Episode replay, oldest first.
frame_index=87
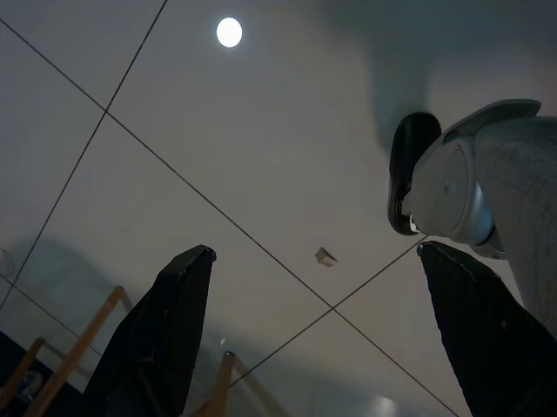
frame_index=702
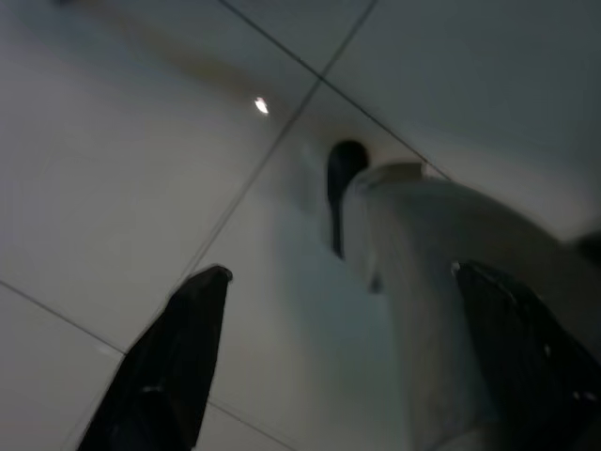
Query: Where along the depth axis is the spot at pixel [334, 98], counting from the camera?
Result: about 54.9 cm
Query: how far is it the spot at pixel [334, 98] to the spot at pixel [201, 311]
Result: about 50.8 cm
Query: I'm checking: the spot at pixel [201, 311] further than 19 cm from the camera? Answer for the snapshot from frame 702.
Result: no
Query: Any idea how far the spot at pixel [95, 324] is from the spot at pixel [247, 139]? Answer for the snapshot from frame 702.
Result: about 38.1 cm
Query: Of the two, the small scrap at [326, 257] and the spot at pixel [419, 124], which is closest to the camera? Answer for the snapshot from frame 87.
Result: the spot at pixel [419, 124]
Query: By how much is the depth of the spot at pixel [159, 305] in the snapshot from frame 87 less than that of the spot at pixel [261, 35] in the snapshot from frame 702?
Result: 44.9 cm
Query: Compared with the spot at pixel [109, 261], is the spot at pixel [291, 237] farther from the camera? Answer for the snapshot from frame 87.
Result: no
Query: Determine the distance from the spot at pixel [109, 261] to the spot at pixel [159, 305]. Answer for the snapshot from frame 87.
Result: about 83.0 cm
